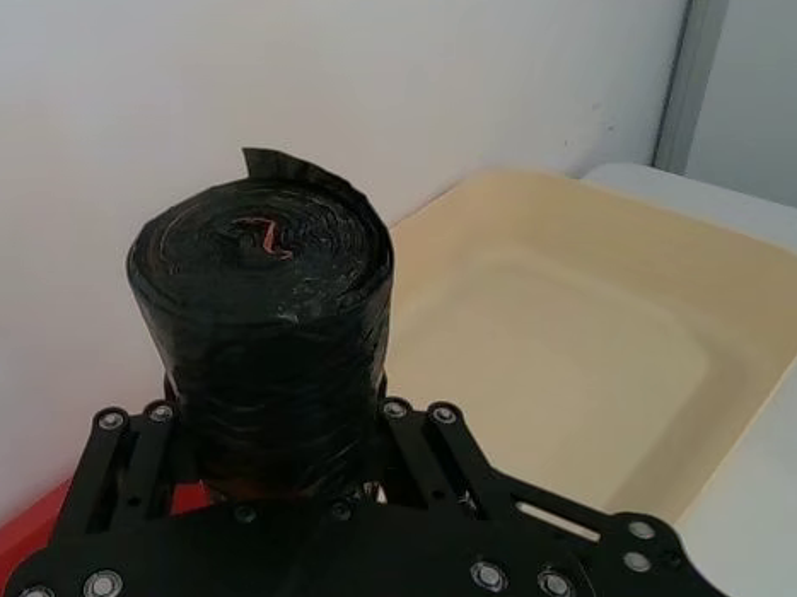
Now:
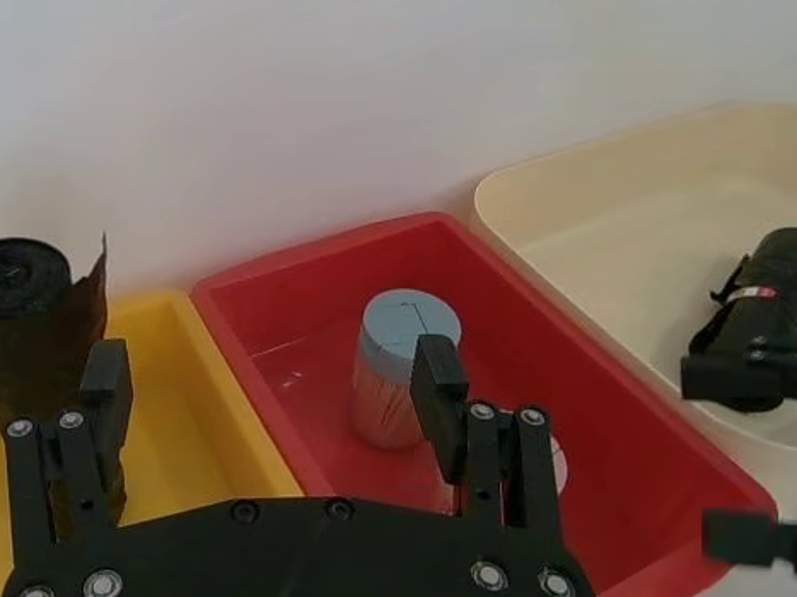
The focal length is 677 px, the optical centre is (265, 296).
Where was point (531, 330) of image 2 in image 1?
hidden
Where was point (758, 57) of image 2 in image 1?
[456, 140]
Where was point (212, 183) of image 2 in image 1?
out of view
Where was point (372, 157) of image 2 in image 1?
[51, 406]
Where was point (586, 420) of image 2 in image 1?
out of view
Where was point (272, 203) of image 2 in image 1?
out of view
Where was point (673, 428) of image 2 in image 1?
out of view
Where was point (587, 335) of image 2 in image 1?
hidden
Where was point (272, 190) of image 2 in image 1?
out of view
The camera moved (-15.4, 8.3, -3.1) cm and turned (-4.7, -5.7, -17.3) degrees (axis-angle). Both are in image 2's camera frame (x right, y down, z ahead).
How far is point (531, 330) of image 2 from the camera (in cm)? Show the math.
Same point in image 1: hidden, so can't triangulate
Depth by eye ~ 37.9 cm
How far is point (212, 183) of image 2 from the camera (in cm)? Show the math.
Same point in image 1: out of view, so can't triangulate
Depth by eye ~ 37.4 cm
